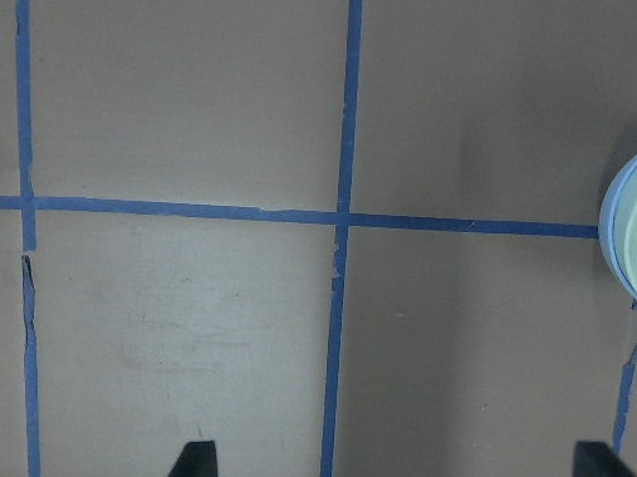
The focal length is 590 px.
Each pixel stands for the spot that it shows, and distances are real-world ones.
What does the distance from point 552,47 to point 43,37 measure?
1.224 ft

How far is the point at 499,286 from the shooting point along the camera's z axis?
0.461 meters

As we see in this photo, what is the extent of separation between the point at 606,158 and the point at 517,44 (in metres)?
0.111

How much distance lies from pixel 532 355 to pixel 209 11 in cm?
36.4

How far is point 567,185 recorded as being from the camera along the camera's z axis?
1.477 ft

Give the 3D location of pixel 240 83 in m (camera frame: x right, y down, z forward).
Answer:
(-0.058, -0.115, 0.443)

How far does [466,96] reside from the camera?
44.0 centimetres

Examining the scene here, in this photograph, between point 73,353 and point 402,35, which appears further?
point 73,353

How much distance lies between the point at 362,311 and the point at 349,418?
0.092 metres

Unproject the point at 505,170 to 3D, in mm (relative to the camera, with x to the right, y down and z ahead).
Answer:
(143, -52, 449)

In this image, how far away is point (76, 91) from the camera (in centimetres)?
44.6

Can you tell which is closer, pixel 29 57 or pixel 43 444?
pixel 29 57

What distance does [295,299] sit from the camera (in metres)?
0.465

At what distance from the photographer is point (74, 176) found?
45.6 centimetres

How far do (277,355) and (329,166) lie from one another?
157 millimetres

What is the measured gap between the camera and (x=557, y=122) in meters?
0.443

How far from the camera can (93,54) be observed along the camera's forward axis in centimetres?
44.2

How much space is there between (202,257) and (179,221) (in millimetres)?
33

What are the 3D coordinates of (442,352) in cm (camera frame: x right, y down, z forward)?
(10.1, 9.2, 47.0)

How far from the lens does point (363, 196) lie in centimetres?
45.3
